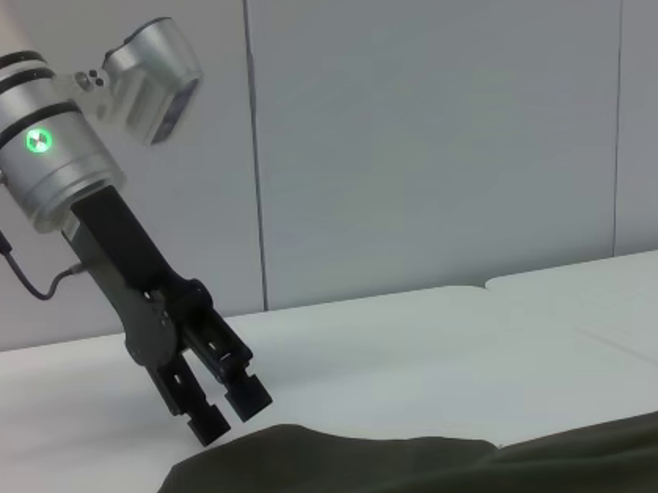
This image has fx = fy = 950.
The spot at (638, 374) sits 0.669 m from the camera.
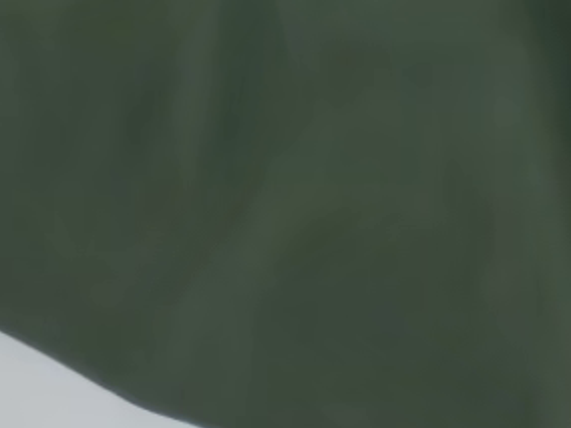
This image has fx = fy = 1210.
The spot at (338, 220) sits 0.249 m from the camera.
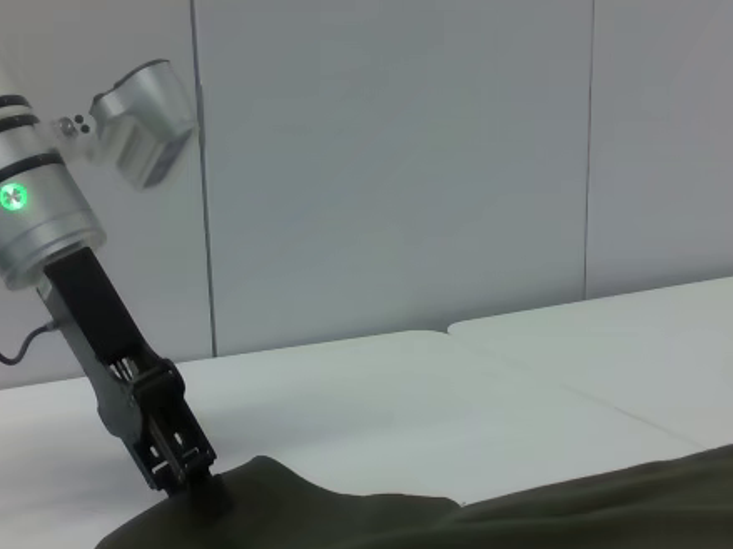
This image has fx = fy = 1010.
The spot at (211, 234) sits 0.852 m from the camera.
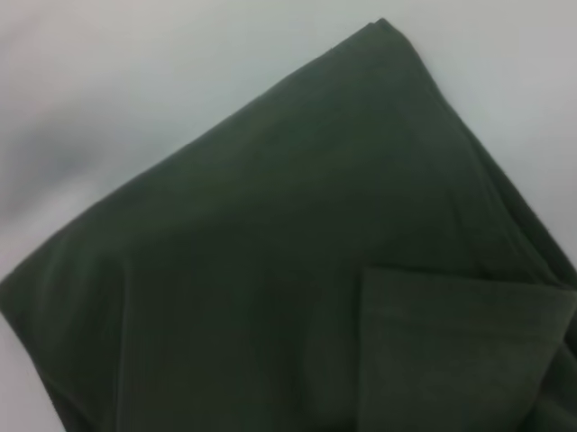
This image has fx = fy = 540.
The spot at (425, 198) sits 0.260 m from the camera.
